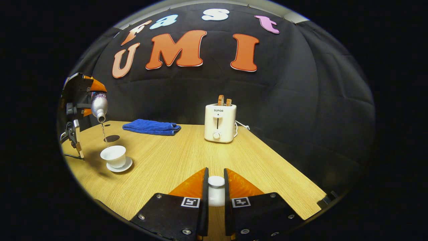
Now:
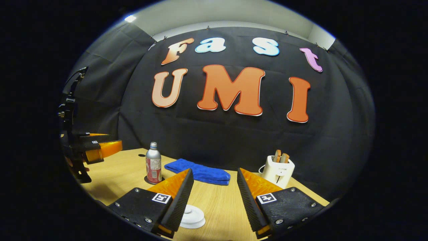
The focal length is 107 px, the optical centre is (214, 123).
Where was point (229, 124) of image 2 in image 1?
[173, 77]
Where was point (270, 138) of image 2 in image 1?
[214, 87]
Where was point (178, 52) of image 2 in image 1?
[135, 33]
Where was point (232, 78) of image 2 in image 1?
[175, 40]
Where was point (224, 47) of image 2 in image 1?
[175, 21]
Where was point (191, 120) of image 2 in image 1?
[142, 81]
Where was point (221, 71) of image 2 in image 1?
[167, 37]
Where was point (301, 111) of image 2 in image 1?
[247, 61]
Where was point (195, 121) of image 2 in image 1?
[145, 82]
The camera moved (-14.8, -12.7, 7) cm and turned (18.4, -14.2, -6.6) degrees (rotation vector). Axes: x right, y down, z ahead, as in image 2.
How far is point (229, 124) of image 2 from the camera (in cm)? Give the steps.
In image 1: (173, 77)
Lens distortion: too large to triangulate
Estimated depth: about 58.8 cm
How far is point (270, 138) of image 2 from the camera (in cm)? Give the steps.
In image 1: (214, 87)
Lens distortion: too large to triangulate
Estimated depth: about 54.3 cm
